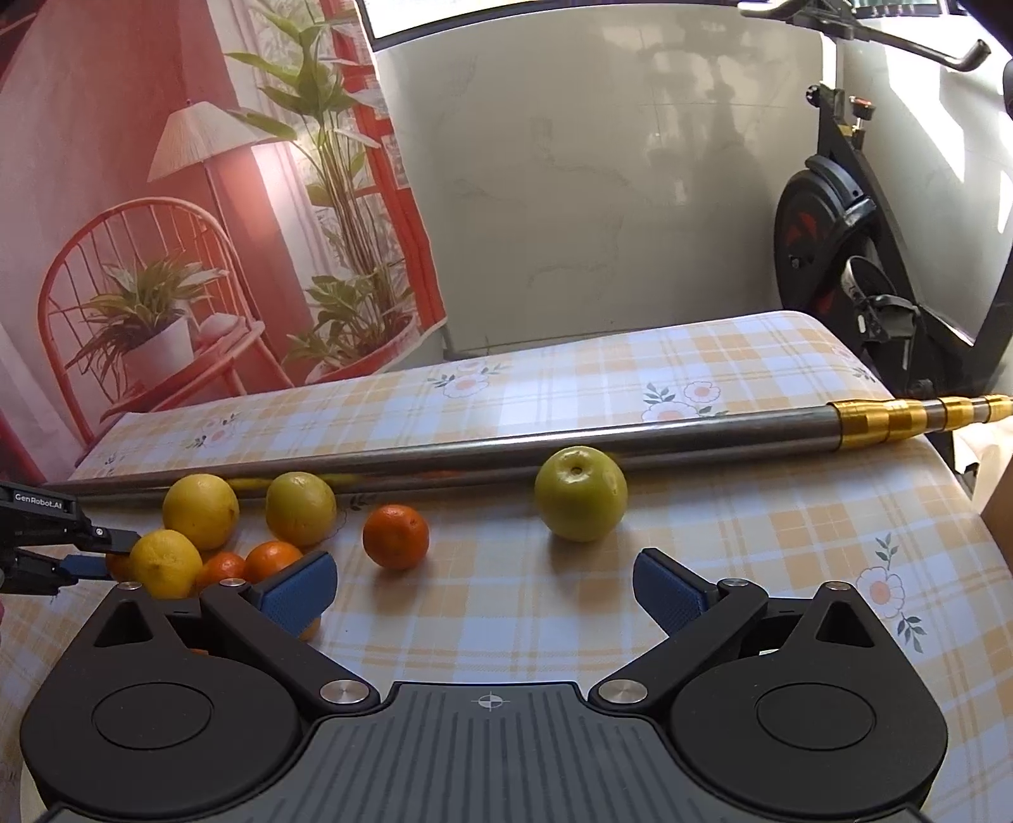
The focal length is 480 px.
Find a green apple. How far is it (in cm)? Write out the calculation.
Location: (578, 487)
Endpoints: (581, 446), (581, 541)
Size in the image = 541 − 446 = 95 px
True size ≈ 4.7 cm
Distance from the camera = focal length × true size / size in the image = 480 × 4.7 / 95 = 23.7 cm
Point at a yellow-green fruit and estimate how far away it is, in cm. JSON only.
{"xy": [301, 507], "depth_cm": 26.3}
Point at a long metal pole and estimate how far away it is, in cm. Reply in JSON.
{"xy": [853, 424], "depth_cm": 21.7}
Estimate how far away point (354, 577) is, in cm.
25.7
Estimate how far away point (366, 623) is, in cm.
23.0
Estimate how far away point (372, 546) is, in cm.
24.3
